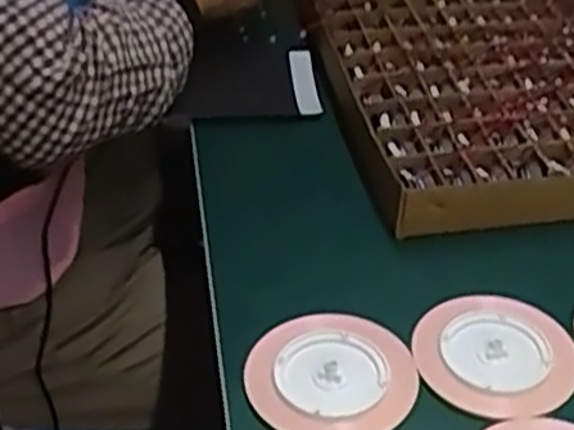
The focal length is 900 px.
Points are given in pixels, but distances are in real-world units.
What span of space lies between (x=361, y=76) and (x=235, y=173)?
14.4 cm

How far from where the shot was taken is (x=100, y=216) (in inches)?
32.90

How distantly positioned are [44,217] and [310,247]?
252 mm

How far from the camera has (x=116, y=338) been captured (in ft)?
2.599

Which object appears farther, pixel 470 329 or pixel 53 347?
pixel 53 347

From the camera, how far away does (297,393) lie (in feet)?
1.767

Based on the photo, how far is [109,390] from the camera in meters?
0.805

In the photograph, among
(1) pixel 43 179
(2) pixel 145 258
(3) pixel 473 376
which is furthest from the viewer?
(2) pixel 145 258

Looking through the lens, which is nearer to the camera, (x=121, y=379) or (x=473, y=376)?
(x=473, y=376)

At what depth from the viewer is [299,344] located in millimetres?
558

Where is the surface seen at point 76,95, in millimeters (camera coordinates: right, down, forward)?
(-145, -82, 634)

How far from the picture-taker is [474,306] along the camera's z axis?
584 millimetres

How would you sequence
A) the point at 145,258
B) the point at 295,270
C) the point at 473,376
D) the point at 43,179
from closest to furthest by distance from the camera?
the point at 473,376
the point at 295,270
the point at 43,179
the point at 145,258

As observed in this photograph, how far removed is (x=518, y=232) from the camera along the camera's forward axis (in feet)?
2.204

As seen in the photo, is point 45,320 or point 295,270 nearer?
point 295,270

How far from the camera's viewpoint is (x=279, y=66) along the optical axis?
853mm

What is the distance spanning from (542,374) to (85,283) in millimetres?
419

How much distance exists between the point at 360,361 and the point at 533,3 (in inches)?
20.12

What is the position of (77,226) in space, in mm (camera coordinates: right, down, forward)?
(-186, 11, 814)

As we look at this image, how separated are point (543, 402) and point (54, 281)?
0.441m

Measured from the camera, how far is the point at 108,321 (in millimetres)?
789

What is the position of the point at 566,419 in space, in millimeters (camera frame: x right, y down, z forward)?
(163, 119, 516)

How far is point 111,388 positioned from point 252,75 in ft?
1.202
